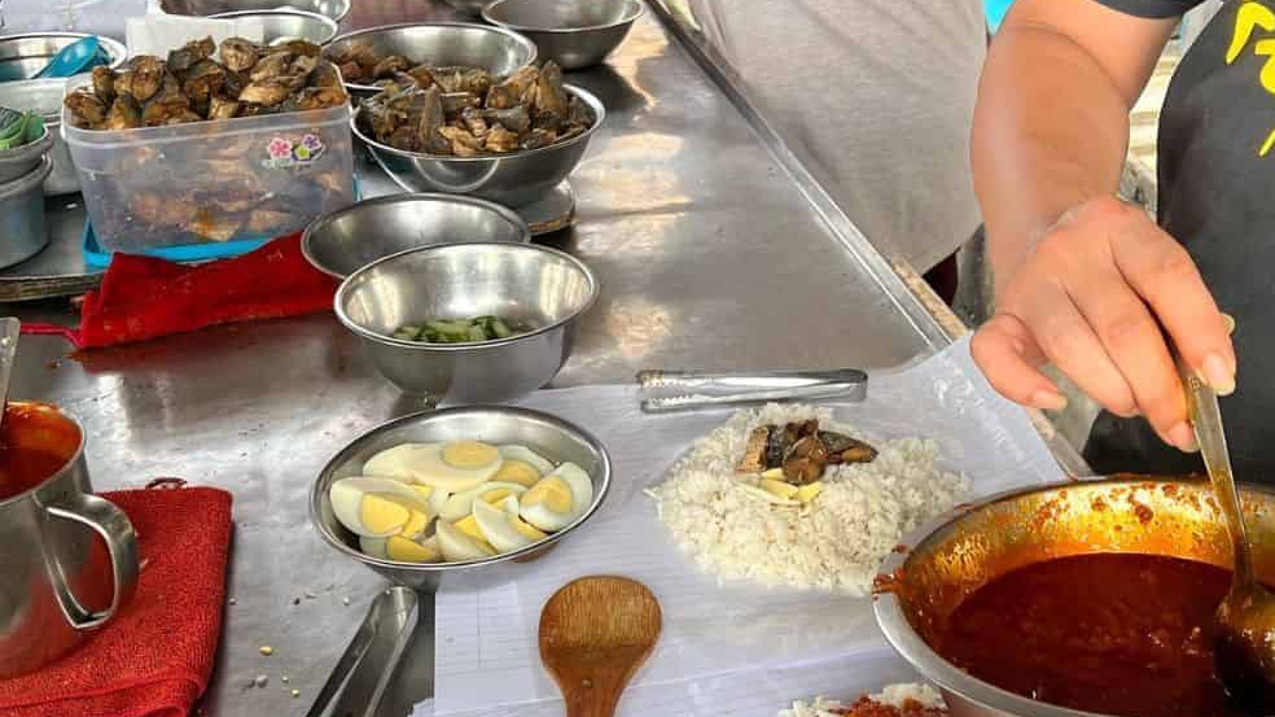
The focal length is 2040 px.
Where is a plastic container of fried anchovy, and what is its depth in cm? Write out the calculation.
Position in the image: (213, 178)
Edge pixels: (83, 191), (350, 162)
Size in the image = √((350 − 83)² + (191 − 162)²) = 269 px
True size ≈ 20.1 cm
Distance = focal length × true size ÷ size in the image = 2040 × 20.1 ÷ 269 = 152.4 cm
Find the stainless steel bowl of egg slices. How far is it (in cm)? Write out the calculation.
Position in the image: (458, 489)
Edge pixels: (314, 514), (607, 467)
Size in the image = √((607 − 314)² + (514 − 467)²) = 297 px
True size ≈ 17.9 cm
Distance = focal length × true size ÷ size in the image = 2040 × 17.9 ÷ 297 = 122.9 cm
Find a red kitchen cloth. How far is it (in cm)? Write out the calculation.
Position in the image: (196, 294)
Edge pixels: (25, 326), (327, 276)
Size in the image = √((327 − 25)² + (326 − 276)²) = 306 px
True size ≈ 22.0 cm
Distance = focal length × true size ÷ size in the image = 2040 × 22.0 ÷ 306 = 146.7 cm
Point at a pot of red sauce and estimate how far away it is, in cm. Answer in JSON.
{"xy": [1140, 655], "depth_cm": 102.5}
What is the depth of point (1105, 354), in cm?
102.8
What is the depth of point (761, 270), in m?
1.590
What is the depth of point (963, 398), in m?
1.406
